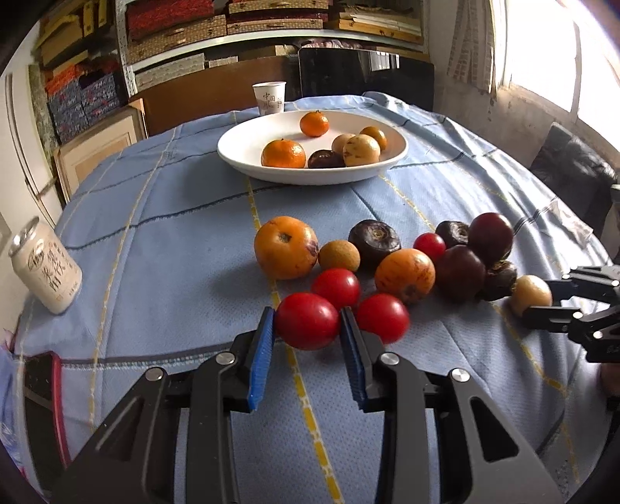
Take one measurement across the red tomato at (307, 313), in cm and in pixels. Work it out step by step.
Actual size ≈ 2.8 cm
Edges: (307, 292), (307, 349)
Size in pixels = 349 - 292 = 57 px
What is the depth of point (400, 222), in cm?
21.2
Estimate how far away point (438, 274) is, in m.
0.149
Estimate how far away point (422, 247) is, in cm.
16.8
